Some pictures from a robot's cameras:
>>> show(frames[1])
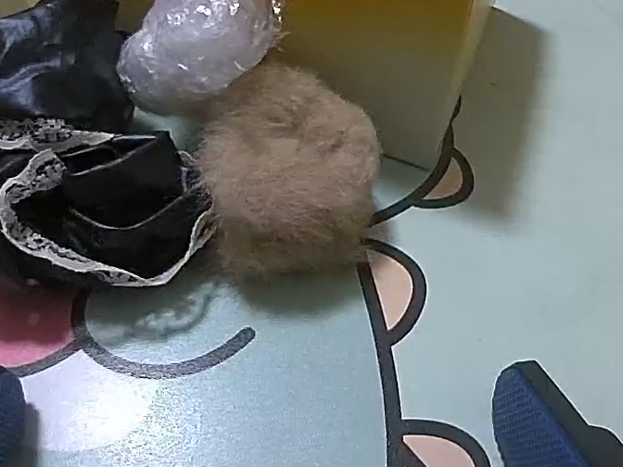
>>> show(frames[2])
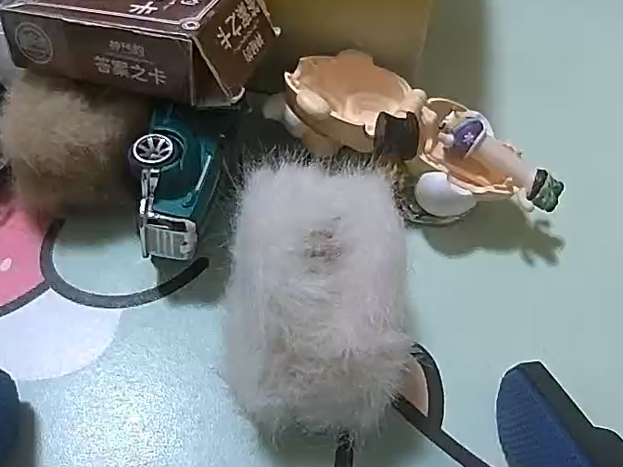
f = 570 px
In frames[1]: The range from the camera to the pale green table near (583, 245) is 14.4 cm.
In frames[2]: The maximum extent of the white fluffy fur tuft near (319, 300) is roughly 4.8 cm.
